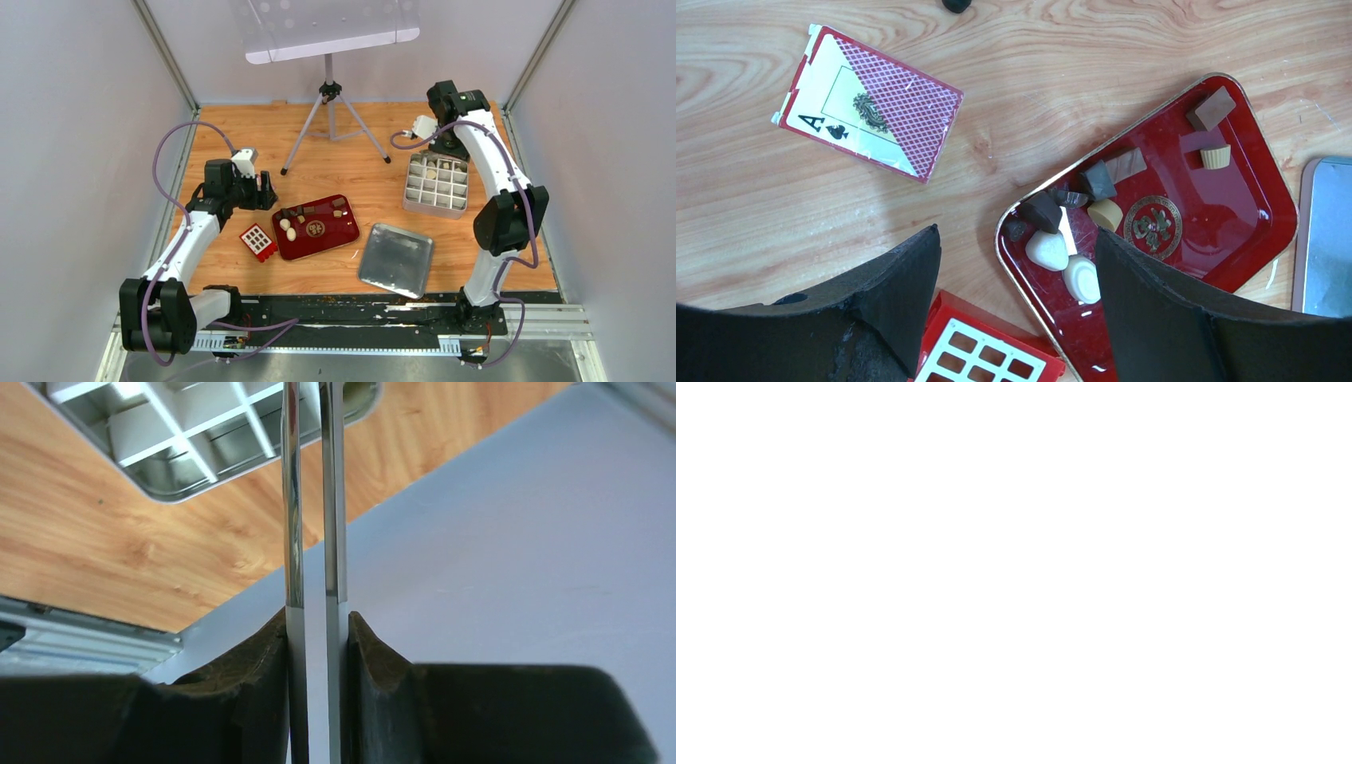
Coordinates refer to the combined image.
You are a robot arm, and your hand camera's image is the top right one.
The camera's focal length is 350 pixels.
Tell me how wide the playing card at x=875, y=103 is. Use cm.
Roughly 6.3 centimeters.
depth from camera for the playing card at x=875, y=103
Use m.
Roughly 0.208 meters.
